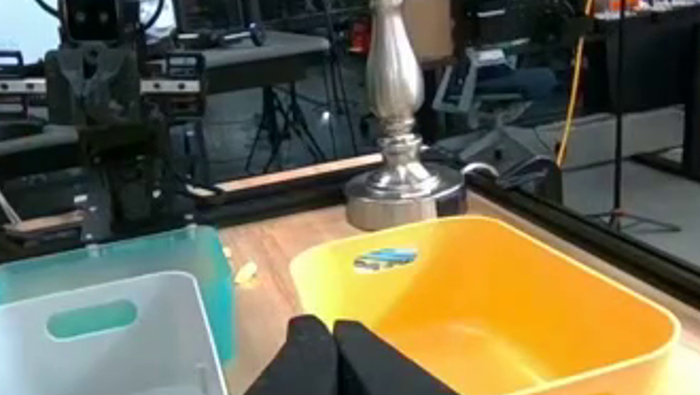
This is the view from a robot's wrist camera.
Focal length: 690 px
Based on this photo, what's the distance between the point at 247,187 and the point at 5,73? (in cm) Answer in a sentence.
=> From the point at 247,187 to the point at 5,73 it is 34 cm.
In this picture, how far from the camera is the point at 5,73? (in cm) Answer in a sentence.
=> The distance from the camera to the point at 5,73 is 54 cm.
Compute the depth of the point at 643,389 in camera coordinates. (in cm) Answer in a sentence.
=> The point at 643,389 sits 30 cm from the camera.
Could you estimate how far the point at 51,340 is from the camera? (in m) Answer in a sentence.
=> The distance from the camera to the point at 51,340 is 0.42 m.
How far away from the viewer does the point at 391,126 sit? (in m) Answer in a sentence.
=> The point at 391,126 is at a depth of 0.70 m.
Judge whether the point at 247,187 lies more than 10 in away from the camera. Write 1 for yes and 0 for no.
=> 1
